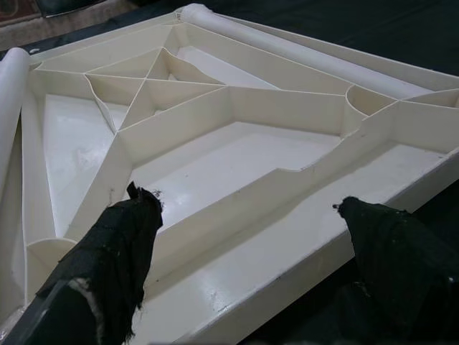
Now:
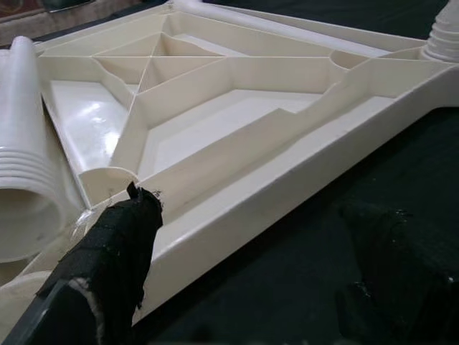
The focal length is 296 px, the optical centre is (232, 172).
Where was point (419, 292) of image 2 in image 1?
on the gripper
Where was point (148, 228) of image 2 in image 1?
on the gripper
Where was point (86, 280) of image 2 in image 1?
on the gripper
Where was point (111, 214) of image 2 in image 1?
on the gripper
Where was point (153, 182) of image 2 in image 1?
hidden
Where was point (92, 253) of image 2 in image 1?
on the gripper
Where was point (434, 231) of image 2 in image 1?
on the gripper
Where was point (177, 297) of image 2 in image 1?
out of view
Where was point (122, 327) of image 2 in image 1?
on the gripper
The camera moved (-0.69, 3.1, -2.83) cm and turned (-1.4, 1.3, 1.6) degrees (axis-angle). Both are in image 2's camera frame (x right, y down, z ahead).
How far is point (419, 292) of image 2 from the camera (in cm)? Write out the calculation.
Same point in image 1: it moves with the camera, so can't triangulate
Depth by eye: about 6.5 cm
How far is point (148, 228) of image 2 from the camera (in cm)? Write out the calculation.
Same point in image 1: it moves with the camera, so can't triangulate
Depth by eye: about 8.8 cm
